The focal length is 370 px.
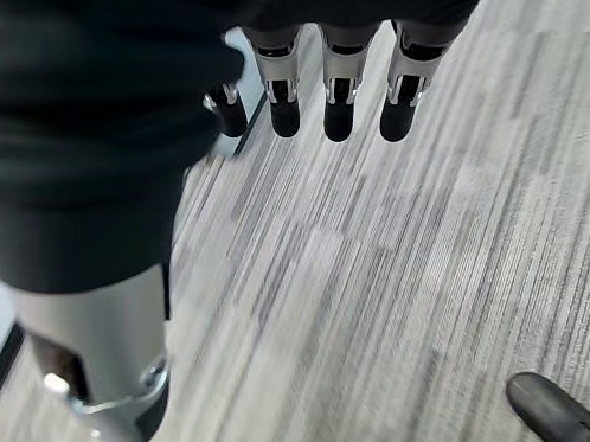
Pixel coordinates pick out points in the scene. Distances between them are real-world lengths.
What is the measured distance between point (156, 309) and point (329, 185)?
698 mm

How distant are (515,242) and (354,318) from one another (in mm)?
283

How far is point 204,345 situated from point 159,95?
816 mm

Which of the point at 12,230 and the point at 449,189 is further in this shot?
the point at 449,189

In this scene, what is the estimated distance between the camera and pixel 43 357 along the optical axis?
0.228 feet

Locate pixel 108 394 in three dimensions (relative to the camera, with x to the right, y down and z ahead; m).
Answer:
(-0.036, 0.033, 0.074)

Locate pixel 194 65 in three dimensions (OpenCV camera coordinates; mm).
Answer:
(-16, -25, 60)

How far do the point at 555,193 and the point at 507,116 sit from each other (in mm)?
157

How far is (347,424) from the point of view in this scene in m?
0.60

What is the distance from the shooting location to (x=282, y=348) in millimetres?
706

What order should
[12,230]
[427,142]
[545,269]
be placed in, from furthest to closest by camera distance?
1. [427,142]
2. [545,269]
3. [12,230]

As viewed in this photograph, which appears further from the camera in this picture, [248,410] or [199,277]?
[199,277]

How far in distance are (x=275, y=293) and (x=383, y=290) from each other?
0.732 ft

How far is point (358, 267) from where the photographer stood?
26.52 inches

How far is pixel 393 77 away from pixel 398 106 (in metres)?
0.01

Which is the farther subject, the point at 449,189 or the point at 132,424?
the point at 449,189

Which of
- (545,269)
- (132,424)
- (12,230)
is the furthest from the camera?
(545,269)

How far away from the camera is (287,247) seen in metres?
0.77

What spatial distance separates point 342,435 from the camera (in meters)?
0.60

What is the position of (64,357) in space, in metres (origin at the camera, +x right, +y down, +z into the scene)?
(-0.040, 0.024, 0.068)

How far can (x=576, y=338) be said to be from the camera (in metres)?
0.48

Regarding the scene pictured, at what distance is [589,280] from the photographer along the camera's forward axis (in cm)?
49.5

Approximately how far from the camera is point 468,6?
3.56 inches
